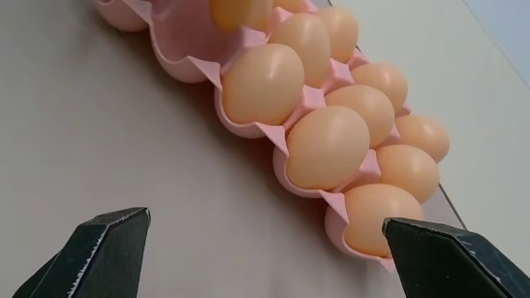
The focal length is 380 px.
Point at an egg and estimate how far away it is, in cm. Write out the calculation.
Location: (328, 142)
Opposite edges: (327, 107), (327, 188)
Span in pixels = 188 − 107 = 81 px
Physical span ≈ 4.2 cm
Distance from the camera = focal length × physical span / span in pixels = 380 × 4.2 / 81 = 19.7 cm
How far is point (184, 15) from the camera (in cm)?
20.7
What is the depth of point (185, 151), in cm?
19.6
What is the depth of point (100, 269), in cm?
6.8
